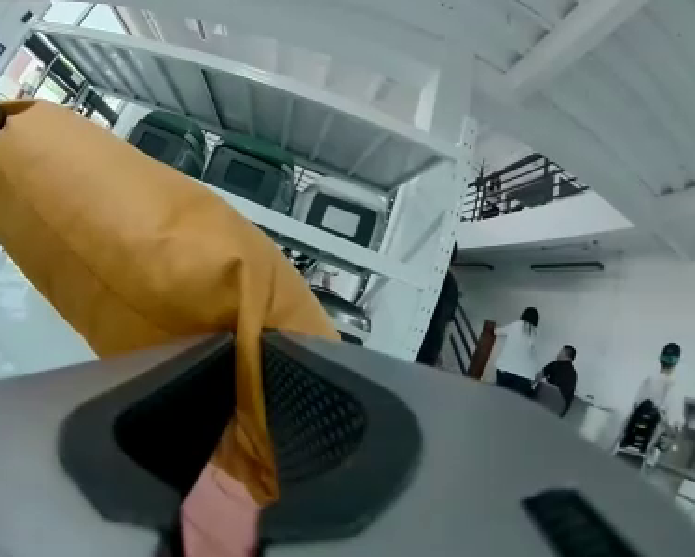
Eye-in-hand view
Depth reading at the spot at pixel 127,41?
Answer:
approx. 546 mm
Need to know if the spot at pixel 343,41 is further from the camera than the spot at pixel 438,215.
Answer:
yes
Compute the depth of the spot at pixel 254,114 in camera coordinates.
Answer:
approx. 988 mm
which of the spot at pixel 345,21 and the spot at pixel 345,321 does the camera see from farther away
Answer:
the spot at pixel 345,21
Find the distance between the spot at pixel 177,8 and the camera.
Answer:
approx. 998 mm
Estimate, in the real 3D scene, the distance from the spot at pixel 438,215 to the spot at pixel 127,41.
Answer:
approx. 1288 mm
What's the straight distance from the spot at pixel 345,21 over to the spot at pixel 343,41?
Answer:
approx. 146 mm
